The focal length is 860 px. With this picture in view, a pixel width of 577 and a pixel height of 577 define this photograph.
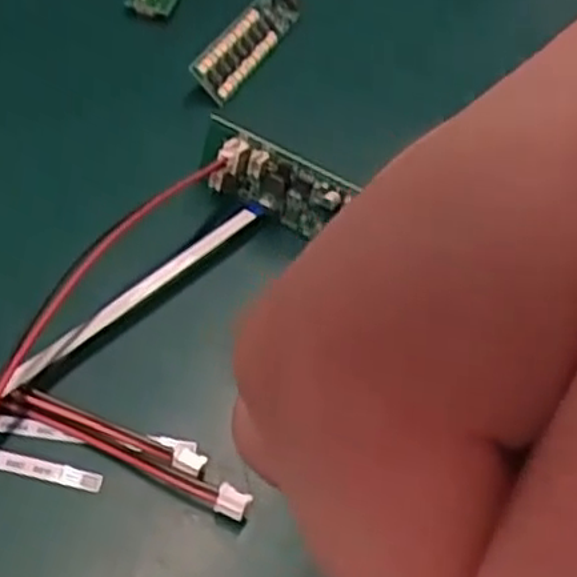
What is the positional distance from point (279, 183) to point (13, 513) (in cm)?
11.7

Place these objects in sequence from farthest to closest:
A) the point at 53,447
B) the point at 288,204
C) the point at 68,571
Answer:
the point at 288,204
the point at 53,447
the point at 68,571

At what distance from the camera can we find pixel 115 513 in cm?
18.4

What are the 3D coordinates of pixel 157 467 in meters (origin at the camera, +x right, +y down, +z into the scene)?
(-0.029, 0.039, 0.191)

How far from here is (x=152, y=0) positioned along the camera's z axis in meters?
0.339

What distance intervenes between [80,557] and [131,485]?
0.020 meters

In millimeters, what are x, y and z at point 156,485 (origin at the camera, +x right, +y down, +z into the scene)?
(-29, 43, 191)

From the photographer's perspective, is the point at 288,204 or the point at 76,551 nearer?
the point at 76,551

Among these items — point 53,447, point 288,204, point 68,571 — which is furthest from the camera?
point 288,204

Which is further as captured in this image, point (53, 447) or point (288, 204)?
point (288, 204)

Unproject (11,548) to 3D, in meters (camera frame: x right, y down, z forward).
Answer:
(-0.056, 0.052, 0.175)

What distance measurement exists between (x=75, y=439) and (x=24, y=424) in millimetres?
12

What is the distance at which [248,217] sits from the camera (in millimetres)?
251

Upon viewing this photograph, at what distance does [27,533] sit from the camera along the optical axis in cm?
17.8

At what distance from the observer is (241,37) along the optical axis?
1.050ft

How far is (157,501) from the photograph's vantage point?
0.617 ft

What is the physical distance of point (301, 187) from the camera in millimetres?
251

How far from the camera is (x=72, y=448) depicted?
19.3cm

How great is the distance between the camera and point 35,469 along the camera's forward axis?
0.187 meters

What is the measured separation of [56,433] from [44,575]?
33 millimetres
